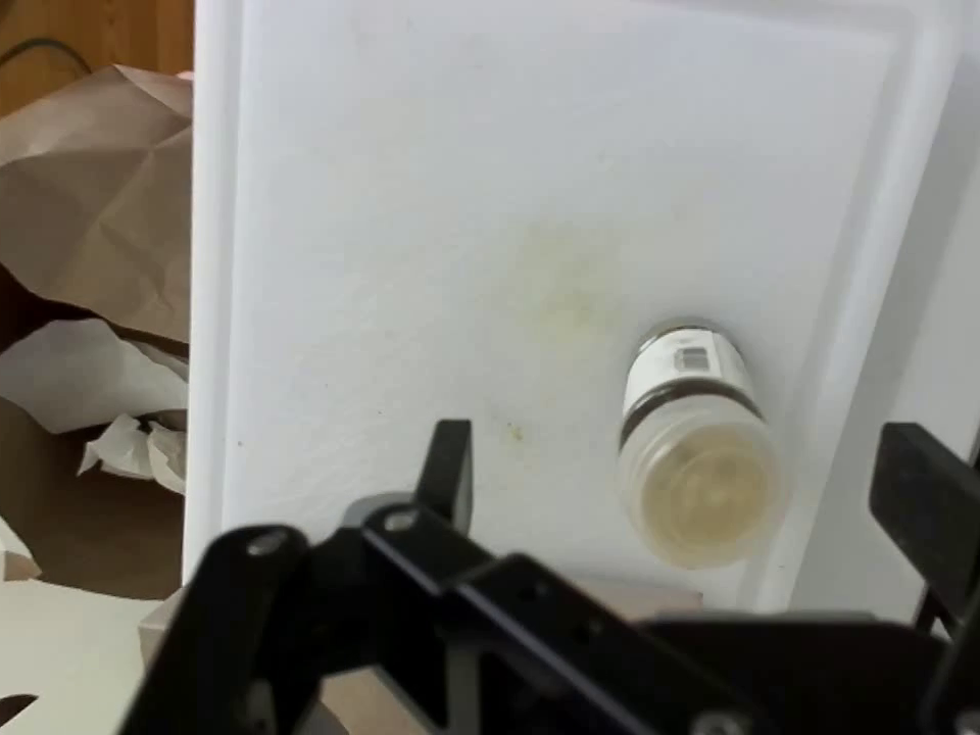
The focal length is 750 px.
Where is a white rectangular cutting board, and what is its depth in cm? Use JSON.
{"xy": [511, 177], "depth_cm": 29.6}
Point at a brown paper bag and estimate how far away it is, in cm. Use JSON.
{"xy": [31, 226], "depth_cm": 46.3}
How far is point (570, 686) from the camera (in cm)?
7.7
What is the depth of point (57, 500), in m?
0.588
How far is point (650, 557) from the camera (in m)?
0.326
